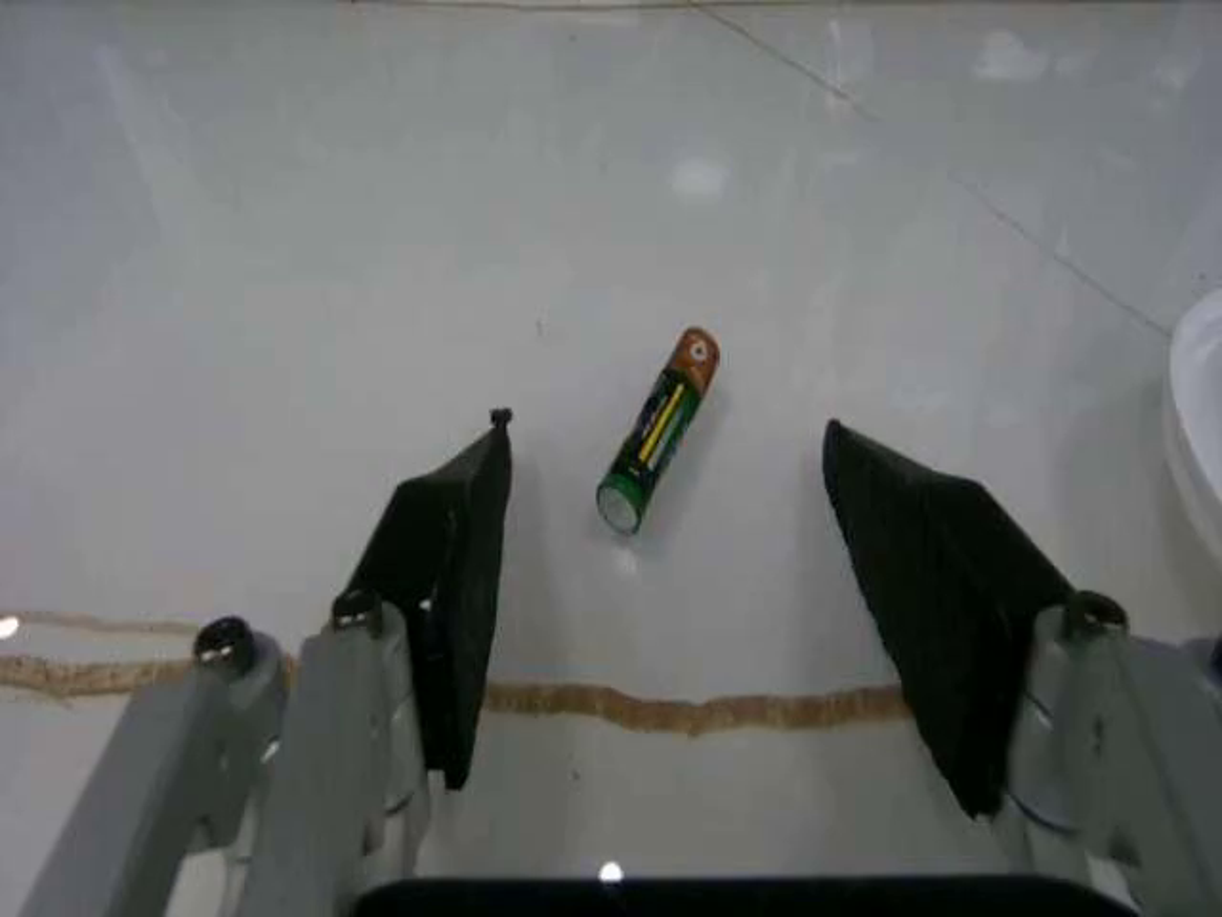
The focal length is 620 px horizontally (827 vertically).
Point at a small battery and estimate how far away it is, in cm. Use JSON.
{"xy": [655, 453], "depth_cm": 11.7}
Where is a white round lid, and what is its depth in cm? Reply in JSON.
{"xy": [1200, 423], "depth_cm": 12.0}
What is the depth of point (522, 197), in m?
0.18
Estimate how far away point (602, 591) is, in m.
0.11
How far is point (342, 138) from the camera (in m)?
0.21
